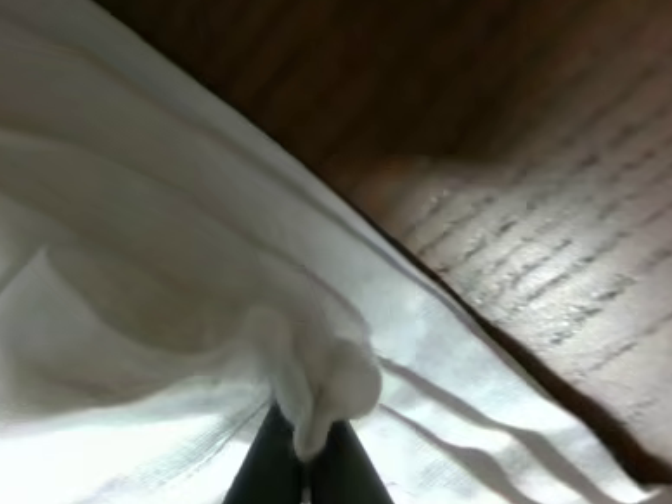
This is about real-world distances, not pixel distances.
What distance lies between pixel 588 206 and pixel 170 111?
2.24 inches

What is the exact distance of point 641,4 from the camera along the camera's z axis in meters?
0.06

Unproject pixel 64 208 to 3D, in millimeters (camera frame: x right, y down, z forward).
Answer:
(-40, -6, 81)

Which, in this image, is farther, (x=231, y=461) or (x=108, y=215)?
(x=231, y=461)

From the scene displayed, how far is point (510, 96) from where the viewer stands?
6.9cm

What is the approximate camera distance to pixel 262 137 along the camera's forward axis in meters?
0.07

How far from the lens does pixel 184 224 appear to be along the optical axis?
82mm

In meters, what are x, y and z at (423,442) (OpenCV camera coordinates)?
(0.015, 0.034, 0.101)

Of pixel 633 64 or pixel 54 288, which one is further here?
pixel 54 288

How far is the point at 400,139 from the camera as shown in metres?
0.07

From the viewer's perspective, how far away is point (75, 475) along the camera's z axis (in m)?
0.11

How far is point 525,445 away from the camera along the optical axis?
3.93 inches

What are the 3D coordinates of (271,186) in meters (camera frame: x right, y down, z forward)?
(-0.009, -0.009, 0.078)

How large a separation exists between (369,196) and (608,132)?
0.03 m

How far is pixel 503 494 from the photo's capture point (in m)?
0.11

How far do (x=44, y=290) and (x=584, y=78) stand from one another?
0.271 feet

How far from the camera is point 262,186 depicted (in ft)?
0.26

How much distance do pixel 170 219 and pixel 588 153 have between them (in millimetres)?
57

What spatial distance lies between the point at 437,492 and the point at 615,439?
33mm
